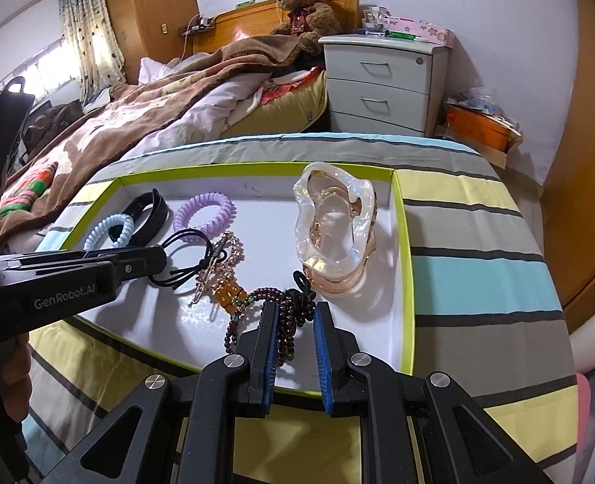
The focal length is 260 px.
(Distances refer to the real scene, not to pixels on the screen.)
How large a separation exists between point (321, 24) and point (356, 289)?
109.3 centimetres

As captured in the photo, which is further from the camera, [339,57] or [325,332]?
[339,57]

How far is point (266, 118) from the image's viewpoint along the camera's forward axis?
765mm

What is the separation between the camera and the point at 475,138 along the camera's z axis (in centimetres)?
79.3

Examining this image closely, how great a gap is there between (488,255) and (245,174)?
7.94 inches

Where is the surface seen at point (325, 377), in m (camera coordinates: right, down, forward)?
(0.009, 0.042, 0.073)

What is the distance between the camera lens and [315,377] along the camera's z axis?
0.12 meters

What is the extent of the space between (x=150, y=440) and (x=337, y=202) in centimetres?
15.7

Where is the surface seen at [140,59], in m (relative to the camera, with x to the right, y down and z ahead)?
(-1.280, -1.510, 1.428)

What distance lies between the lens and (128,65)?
1614 mm

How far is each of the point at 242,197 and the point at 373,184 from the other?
110mm

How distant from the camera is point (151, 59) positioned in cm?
137.6

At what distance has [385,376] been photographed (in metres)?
0.07

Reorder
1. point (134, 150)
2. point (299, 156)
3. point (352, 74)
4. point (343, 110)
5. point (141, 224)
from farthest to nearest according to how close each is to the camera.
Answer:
point (343, 110) > point (352, 74) > point (134, 150) > point (299, 156) > point (141, 224)

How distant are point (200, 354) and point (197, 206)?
0.435ft

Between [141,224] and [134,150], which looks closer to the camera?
[141,224]

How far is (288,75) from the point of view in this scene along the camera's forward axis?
2.761ft

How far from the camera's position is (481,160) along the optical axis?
0.767 ft

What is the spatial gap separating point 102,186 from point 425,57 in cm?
86.7

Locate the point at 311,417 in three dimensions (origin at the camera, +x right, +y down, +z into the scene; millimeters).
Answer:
(7, 85, 105)

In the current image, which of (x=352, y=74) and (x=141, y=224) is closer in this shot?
(x=141, y=224)

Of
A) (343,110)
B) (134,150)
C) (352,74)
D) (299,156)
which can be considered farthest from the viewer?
(343,110)

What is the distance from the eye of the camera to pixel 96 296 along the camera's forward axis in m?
0.10
